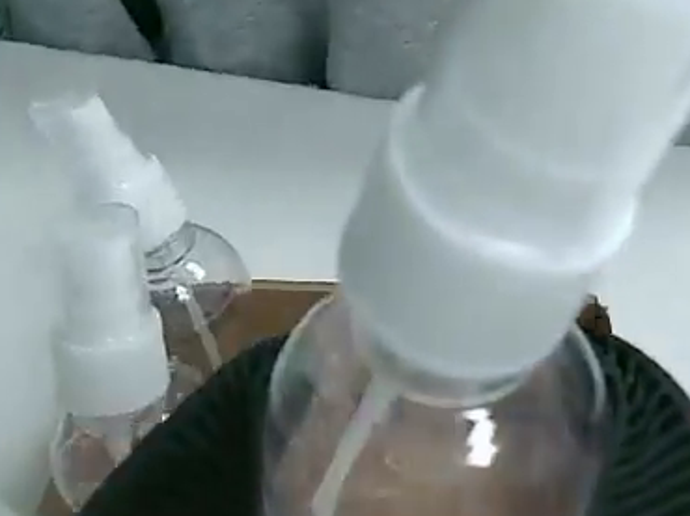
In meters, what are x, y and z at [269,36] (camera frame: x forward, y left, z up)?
(0.440, 0.038, 0.114)

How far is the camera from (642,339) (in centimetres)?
33.0

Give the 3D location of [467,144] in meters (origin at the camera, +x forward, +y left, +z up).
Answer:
(0.072, -0.011, 0.010)

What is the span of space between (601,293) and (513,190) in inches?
11.49

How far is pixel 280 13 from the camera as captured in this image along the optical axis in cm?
42.8

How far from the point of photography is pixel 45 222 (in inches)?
16.10

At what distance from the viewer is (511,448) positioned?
0.098 metres

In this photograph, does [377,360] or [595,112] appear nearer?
[595,112]

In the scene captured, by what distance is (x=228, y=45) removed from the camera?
17.90 inches

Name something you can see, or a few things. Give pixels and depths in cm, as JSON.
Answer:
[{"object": "capped bottle", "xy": [476, 265], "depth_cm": 7.7}]

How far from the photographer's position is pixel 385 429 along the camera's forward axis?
9.8cm

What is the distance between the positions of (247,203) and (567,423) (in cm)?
31.8

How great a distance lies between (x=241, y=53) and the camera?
45.4 cm

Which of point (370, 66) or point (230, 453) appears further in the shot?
point (370, 66)

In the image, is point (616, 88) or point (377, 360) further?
point (377, 360)

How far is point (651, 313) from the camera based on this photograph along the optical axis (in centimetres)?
33.9
